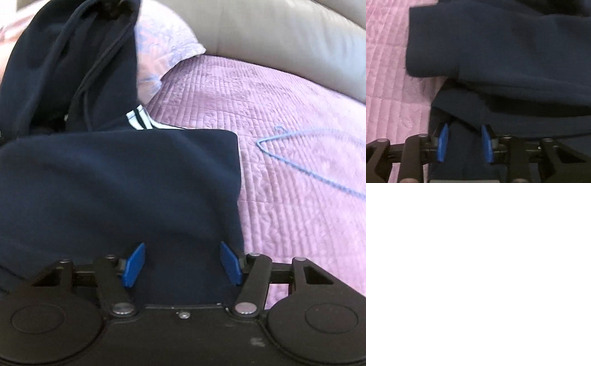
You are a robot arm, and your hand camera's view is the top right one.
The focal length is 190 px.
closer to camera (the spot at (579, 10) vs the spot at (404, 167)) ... The spot at (404, 167).
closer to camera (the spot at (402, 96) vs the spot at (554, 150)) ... The spot at (554, 150).
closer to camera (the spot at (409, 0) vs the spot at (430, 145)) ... The spot at (430, 145).
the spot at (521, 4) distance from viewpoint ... 25 cm.
